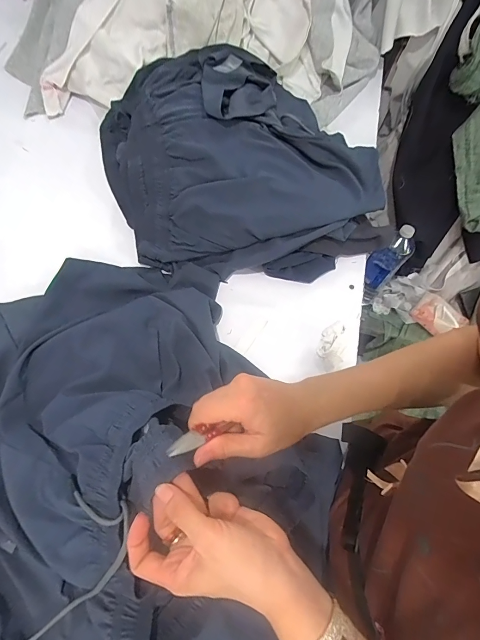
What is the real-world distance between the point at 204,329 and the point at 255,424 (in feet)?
0.742

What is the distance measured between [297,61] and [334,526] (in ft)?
2.547

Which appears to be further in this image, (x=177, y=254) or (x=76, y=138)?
(x=76, y=138)

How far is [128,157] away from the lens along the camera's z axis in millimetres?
549

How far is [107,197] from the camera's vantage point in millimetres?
615

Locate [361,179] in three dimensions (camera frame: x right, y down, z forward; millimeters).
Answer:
(206, -239, 593)

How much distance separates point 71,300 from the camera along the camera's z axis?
51.7 centimetres

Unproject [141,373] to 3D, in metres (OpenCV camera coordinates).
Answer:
(-0.129, 0.071, 0.457)

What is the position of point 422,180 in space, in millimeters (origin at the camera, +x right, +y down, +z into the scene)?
(433, -331, 829)

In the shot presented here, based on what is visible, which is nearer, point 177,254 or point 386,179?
point 177,254

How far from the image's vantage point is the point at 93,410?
383mm

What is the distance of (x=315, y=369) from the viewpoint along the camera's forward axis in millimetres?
524

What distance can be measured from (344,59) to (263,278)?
50.5 cm

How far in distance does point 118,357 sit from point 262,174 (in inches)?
13.42

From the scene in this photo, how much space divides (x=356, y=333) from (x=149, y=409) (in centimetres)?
34.4

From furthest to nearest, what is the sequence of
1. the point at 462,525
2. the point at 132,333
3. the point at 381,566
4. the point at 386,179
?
the point at 386,179 > the point at 132,333 > the point at 381,566 > the point at 462,525

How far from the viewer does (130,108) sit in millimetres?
628

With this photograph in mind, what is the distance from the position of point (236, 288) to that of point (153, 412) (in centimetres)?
27.1

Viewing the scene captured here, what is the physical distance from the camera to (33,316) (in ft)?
1.606

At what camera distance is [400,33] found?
70.9 cm

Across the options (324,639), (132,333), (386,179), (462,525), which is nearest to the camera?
(462,525)

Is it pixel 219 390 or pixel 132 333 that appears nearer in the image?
pixel 219 390

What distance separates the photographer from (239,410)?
0.299 meters
